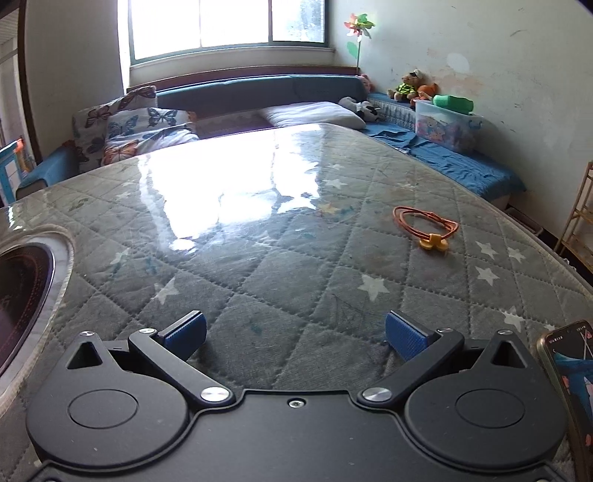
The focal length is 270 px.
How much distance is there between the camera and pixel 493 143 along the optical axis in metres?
1.53

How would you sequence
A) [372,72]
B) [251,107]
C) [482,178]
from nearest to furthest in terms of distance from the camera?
1. [482,178]
2. [251,107]
3. [372,72]

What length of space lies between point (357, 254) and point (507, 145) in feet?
6.58

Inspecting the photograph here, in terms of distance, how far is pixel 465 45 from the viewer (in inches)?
54.76

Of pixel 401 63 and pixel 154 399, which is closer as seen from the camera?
pixel 154 399

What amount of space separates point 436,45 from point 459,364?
98.40 inches

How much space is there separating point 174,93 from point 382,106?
5.460 ft

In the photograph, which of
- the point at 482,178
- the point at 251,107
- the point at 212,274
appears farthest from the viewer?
the point at 251,107

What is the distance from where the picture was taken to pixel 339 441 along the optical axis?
0.137ft

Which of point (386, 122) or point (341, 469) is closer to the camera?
point (341, 469)

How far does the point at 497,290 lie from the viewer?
0.17 meters

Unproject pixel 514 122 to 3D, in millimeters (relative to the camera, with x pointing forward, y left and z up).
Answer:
(1311, -1499, 820)

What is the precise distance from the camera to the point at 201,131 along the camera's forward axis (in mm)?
1696

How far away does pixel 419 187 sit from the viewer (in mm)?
315

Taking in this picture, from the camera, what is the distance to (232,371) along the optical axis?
0.13 meters

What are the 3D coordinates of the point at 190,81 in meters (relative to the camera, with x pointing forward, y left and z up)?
(1.763, 0.799, 1.235)

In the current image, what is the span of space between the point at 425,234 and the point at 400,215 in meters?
0.04

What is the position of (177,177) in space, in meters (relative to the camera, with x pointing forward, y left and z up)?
(0.345, 0.159, 0.089)

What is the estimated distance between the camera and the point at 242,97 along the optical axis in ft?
5.83

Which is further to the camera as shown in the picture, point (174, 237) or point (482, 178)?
point (482, 178)

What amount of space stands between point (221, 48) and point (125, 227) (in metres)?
2.75

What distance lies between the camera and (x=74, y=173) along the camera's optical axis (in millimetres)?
1265

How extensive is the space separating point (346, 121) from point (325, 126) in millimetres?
1309
